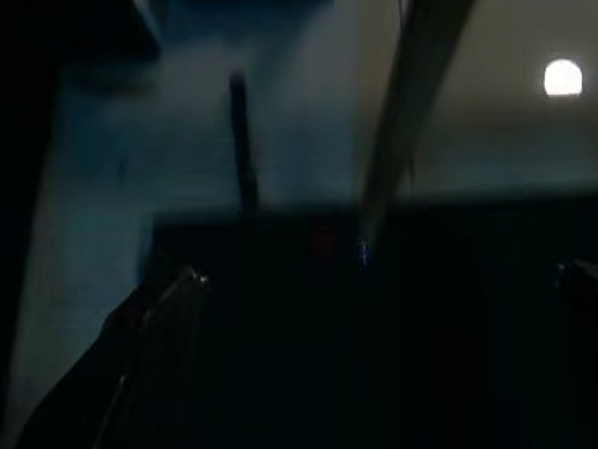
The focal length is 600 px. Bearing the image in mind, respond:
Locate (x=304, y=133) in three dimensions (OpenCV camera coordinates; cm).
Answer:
(0.9, -12.7, 84.8)

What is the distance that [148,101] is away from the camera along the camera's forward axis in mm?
895

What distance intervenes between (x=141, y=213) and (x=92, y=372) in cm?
78.5

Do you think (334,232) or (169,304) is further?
(334,232)

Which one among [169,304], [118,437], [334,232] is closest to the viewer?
[118,437]

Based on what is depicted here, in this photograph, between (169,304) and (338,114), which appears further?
(338,114)

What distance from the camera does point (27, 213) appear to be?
843mm

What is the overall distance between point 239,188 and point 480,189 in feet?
1.06

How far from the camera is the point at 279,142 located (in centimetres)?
84.7

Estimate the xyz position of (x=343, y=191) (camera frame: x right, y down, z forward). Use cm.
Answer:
(6.0, -4.5, 81.3)

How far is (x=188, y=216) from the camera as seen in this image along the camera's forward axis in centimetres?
82.9

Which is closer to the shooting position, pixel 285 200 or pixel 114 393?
pixel 114 393

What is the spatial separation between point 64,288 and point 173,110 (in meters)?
0.29

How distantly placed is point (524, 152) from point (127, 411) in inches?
31.60

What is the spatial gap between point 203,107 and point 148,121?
81 millimetres

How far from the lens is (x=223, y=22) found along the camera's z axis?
925 mm

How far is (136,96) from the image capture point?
2.950 ft

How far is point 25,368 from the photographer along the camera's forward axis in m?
0.80

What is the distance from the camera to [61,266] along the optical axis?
83.6 centimetres

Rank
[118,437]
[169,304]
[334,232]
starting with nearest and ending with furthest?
[118,437] < [169,304] < [334,232]

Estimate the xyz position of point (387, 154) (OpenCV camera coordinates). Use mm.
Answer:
(83, -66, 566)

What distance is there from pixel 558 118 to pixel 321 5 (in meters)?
0.39

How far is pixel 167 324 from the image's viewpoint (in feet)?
0.31
